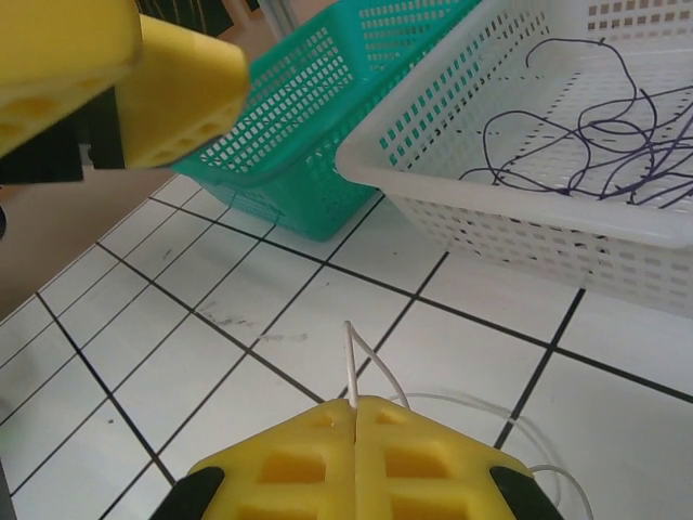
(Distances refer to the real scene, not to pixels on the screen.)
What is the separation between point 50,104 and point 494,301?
26.1 centimetres

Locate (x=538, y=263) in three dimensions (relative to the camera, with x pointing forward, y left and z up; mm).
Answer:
(262, -118, 0)

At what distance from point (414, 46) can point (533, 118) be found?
5.17 inches

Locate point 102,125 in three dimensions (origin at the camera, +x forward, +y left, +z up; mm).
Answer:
(138, 79, 45)

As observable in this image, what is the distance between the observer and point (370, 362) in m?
0.293

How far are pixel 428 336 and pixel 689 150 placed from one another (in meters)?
0.230

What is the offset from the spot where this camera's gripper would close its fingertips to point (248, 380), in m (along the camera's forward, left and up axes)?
(0.232, 0.076, -0.054)

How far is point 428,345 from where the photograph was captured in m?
0.284

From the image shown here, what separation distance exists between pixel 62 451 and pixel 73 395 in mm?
57

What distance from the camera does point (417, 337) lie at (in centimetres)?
29.2

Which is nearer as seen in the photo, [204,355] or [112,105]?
[112,105]

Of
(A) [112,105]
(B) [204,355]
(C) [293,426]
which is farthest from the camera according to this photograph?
(B) [204,355]

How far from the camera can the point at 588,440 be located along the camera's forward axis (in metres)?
0.211

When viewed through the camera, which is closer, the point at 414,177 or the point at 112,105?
the point at 112,105

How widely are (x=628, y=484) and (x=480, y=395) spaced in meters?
0.078

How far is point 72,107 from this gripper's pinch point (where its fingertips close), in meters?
0.096

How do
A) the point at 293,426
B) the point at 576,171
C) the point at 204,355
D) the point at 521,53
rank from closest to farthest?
the point at 293,426 < the point at 576,171 < the point at 204,355 < the point at 521,53

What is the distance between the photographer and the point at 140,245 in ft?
1.816

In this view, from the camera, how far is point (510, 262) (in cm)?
28.4

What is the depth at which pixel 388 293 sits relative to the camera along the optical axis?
1.082ft

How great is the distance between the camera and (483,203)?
0.202 m

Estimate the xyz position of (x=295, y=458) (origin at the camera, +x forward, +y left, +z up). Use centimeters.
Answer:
(7.1, 0.9, -3.2)

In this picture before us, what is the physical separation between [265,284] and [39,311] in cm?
35.1

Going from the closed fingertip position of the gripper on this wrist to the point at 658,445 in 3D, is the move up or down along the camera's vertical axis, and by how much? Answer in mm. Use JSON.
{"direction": "down", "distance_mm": 50}

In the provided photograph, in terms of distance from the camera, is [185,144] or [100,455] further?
[100,455]

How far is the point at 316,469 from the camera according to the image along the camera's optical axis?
0.071 metres

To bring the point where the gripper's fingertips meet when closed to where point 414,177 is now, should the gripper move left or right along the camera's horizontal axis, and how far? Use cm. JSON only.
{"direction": "right", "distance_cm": 3.5}
